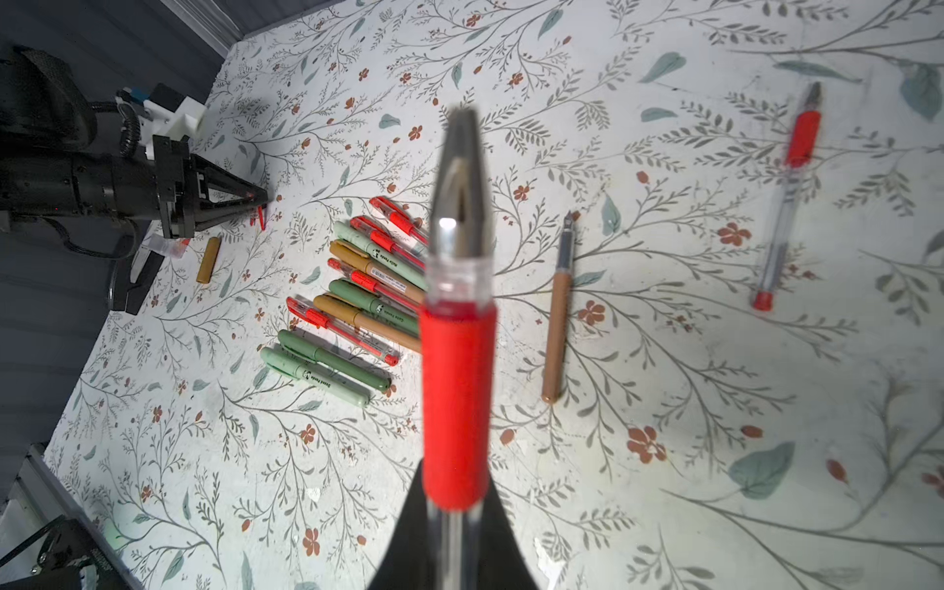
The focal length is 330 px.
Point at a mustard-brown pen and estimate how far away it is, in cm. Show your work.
Location: (565, 254)
Edge pixels: (550, 404), (568, 213)
Size in pixels = sqrt((568 - 550)^2 + (404 - 213)^2) = 192 px
Real size ≈ 12.4 cm
Depth = focal length * real size / size in pixels = 330 * 12.4 / 192 = 21.3 cm
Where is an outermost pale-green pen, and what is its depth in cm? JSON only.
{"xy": [283, 363], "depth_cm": 30.7}
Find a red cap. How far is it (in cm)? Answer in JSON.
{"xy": [765, 298], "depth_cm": 17.7}
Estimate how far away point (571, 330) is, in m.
0.220
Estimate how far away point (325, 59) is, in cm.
46.0
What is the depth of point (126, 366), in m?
0.449
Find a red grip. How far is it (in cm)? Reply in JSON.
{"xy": [808, 121], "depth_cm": 18.9}
